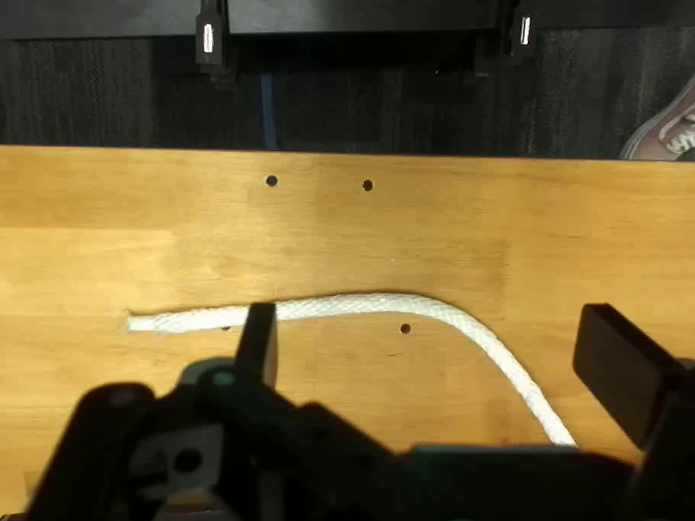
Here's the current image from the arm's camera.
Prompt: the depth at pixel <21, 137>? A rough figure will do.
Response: The camera is 45 in from pixel <21, 137>.

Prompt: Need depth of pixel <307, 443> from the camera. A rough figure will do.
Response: Close to 3 in.

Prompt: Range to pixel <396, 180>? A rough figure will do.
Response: About 19 in.

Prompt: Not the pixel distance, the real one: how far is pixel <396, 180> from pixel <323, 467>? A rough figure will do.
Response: The distance is about 16 in.

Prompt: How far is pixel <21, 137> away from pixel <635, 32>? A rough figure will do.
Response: ~52 in

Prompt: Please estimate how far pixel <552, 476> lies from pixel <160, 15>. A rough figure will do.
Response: roughly 18 in

